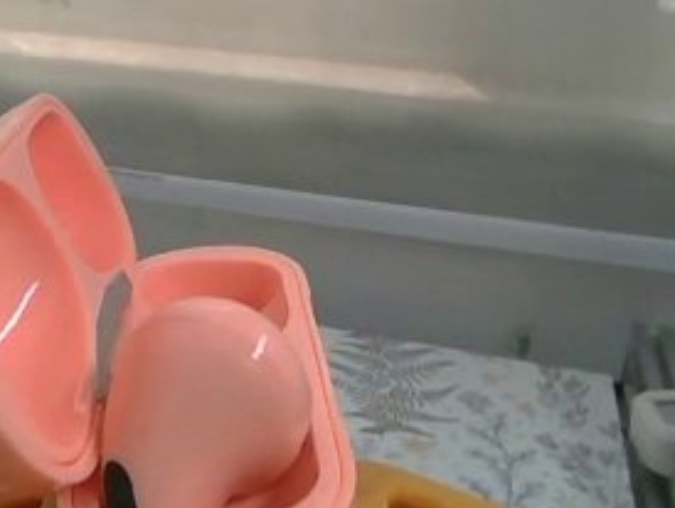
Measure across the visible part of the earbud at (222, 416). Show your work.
True size ≈ 1.5 cm
Endpoints: (102, 416), (309, 416)
Size in pixels = 309 - 102 = 207 px
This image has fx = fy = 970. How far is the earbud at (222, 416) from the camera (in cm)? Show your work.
Distance = focal length * true size / size in pixels = 970 * 1.5 / 207 = 7.0 cm
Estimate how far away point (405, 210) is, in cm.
83.2
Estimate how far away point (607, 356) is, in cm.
82.7
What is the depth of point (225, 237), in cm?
88.9
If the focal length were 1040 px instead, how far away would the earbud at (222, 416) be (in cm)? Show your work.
Distance = focal length * true size / size in pixels = 1040 * 1.5 / 207 = 7.5 cm
